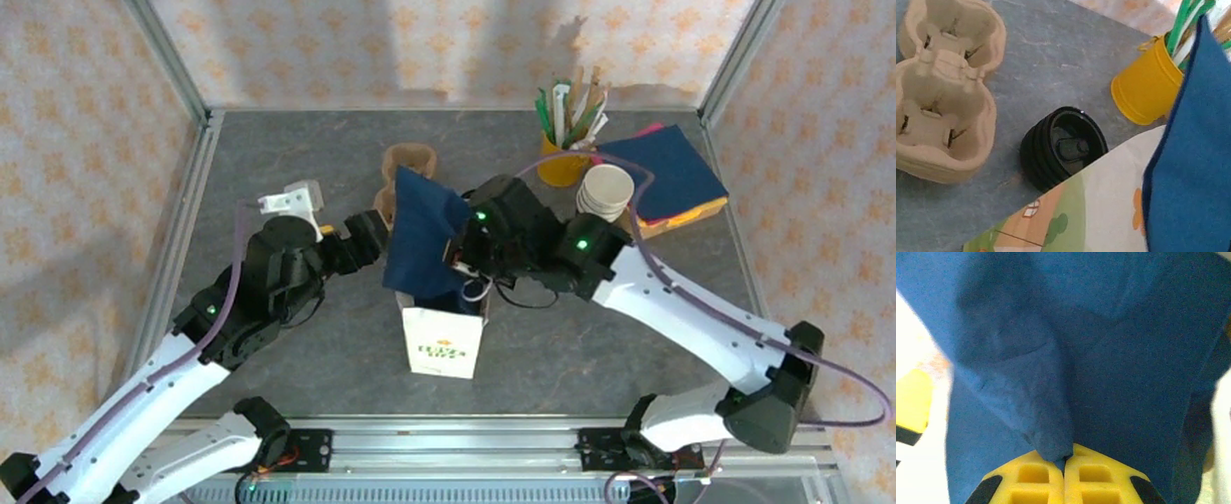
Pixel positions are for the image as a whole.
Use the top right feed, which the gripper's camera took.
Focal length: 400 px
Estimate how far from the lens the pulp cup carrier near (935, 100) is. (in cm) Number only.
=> 37.9
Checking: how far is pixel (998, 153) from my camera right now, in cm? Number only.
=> 44.3
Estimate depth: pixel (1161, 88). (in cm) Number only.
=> 55.7
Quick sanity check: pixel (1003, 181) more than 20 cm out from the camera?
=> Yes
